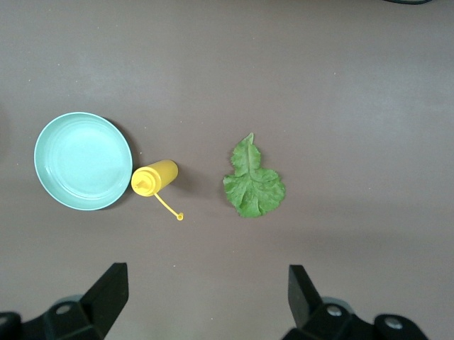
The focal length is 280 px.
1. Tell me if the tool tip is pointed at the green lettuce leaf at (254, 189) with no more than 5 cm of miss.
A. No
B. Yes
A. No
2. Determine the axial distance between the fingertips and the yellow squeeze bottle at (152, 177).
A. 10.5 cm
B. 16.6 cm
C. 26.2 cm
C. 26.2 cm
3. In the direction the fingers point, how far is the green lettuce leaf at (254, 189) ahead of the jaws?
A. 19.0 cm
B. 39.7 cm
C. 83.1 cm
B. 39.7 cm
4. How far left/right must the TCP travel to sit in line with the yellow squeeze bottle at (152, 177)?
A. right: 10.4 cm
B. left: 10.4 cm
B. left: 10.4 cm
